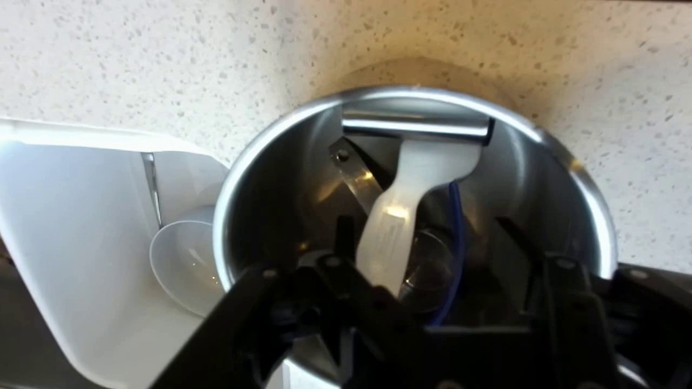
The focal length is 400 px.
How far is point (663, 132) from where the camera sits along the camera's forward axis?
223mm

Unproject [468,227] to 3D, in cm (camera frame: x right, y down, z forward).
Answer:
(8.1, 2.1, 26.9)

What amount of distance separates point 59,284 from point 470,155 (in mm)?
494

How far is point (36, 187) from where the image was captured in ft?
1.367

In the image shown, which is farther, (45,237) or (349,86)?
(45,237)

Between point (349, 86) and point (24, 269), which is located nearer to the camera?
point (349, 86)

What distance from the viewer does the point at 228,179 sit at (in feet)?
0.537

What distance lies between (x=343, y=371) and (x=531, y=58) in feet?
0.635

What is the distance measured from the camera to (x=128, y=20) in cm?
24.7

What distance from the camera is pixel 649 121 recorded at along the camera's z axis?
0.726 ft

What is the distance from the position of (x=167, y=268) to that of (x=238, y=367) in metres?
0.540

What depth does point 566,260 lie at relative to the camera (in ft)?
0.410

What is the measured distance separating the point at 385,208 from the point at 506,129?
86 mm

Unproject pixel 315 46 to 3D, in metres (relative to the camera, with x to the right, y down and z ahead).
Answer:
(-0.020, -0.089, 0.234)

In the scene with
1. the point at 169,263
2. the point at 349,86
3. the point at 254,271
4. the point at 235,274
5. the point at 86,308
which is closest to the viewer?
the point at 254,271

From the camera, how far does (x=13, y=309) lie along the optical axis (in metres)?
0.670

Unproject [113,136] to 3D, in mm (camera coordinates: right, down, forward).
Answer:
(-177, -45, 299)

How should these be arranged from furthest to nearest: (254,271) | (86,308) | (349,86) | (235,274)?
(86,308) > (349,86) > (235,274) > (254,271)

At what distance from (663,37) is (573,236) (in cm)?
11.8

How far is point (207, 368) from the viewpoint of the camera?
8.1 cm

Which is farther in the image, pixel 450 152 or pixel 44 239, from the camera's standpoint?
pixel 44 239

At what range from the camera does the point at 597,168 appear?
239 mm

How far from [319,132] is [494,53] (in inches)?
4.38
